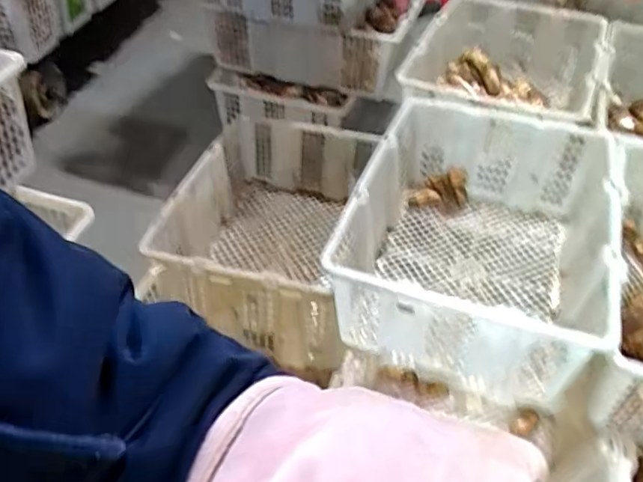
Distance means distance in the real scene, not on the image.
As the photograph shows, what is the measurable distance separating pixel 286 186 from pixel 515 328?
33.45 inches

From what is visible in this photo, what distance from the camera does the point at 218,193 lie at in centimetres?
128.3

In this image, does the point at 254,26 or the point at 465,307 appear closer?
the point at 465,307

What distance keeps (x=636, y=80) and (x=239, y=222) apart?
99.0 cm

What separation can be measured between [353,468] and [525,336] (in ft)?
1.691

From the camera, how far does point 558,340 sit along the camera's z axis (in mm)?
663

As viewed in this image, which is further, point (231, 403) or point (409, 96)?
point (409, 96)

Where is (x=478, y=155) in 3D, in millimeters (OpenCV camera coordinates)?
(298, -162, 1084)

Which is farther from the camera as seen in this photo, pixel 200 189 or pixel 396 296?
pixel 200 189

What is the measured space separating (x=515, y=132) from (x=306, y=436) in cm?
90.2

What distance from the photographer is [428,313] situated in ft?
2.352

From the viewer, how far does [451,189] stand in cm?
102.6

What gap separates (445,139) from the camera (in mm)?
1075

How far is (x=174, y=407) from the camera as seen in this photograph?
0.853 ft

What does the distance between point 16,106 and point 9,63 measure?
0.055 metres

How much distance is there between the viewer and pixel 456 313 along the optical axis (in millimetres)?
683

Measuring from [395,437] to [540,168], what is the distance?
0.878m

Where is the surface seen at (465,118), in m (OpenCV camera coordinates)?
(0.265, -0.225, 1.050)

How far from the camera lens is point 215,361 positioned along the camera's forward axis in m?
0.277

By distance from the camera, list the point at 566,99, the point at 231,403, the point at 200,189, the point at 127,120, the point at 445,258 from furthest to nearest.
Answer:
the point at 127,120
the point at 566,99
the point at 200,189
the point at 445,258
the point at 231,403

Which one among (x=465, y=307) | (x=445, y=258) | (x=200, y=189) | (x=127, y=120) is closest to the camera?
(x=465, y=307)

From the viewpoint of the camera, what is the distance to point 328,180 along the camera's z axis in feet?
4.524

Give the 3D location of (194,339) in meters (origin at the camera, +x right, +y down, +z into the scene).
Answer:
(-0.064, 0.049, 0.286)
